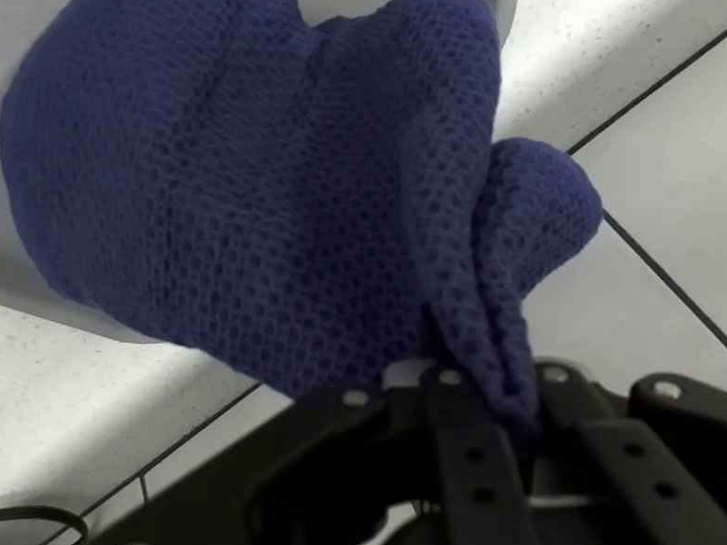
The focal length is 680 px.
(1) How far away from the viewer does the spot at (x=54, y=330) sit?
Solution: I'd say 40.5 cm.
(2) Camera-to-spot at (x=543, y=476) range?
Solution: Close to 11.7 cm.
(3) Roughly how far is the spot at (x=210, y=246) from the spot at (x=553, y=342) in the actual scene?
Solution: Just about 30.4 cm.
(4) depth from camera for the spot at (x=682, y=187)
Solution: It's roughly 42.5 cm from the lens.
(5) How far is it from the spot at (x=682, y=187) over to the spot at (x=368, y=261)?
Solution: Just about 33.0 cm.
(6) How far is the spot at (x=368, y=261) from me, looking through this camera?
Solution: Its depth is about 16.3 cm.
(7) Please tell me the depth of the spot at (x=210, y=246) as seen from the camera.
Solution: That's 17.1 cm.
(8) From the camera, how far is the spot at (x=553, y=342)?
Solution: Roughly 42.7 cm.
